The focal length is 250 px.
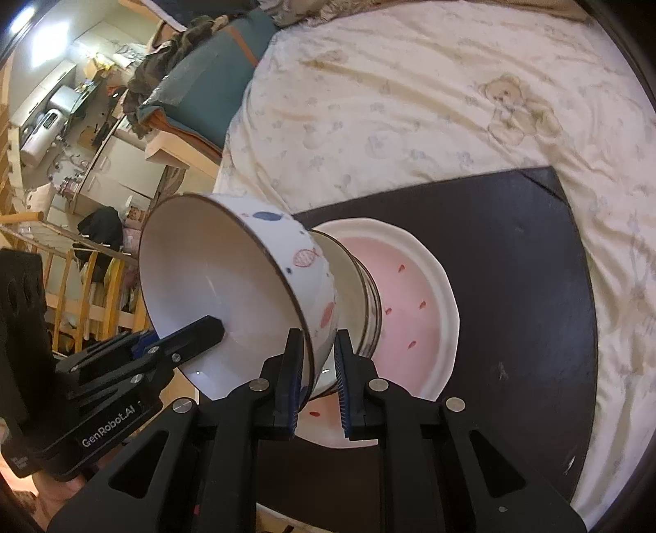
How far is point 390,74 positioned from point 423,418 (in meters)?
0.45

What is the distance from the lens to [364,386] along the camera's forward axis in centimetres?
7.7

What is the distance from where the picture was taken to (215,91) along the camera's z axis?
1.495ft

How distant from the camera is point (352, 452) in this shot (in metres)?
0.20

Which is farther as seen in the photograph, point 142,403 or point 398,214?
point 398,214

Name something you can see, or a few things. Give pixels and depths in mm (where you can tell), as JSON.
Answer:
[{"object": "smaller bowl", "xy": [361, 299]}, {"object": "pink plate", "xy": [414, 304], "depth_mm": 195}, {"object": "white bowl", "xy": [230, 287], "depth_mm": 135}, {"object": "dark worktop", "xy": [513, 263], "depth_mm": 178}]

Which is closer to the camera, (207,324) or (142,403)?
(142,403)

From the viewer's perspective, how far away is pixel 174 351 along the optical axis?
0.12m

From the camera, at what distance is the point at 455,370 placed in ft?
0.59

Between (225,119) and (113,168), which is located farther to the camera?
(113,168)

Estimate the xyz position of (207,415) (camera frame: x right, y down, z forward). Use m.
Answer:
(-0.035, 0.045, 0.065)

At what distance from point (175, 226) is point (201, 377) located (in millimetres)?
103

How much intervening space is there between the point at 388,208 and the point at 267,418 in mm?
243

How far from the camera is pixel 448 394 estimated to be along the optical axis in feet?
0.58

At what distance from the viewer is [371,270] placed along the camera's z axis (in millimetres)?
229

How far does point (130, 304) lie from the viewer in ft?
4.87

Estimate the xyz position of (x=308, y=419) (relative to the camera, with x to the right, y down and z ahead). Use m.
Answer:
(-0.008, 0.129, 0.195)

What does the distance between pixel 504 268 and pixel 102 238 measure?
2.24 metres
